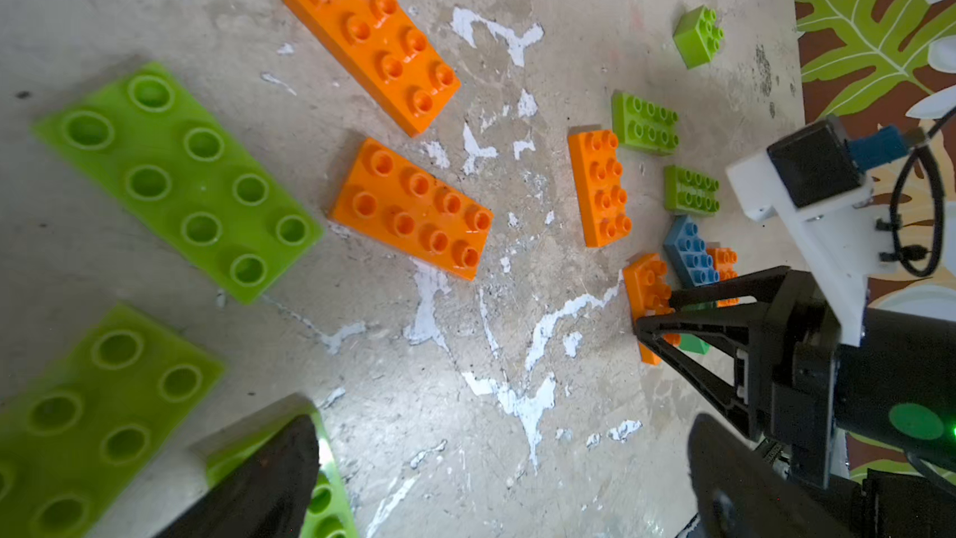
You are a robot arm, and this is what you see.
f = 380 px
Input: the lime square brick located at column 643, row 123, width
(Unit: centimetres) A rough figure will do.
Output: 3 cm.
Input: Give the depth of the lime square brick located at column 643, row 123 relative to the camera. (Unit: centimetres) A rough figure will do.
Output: 26 cm.
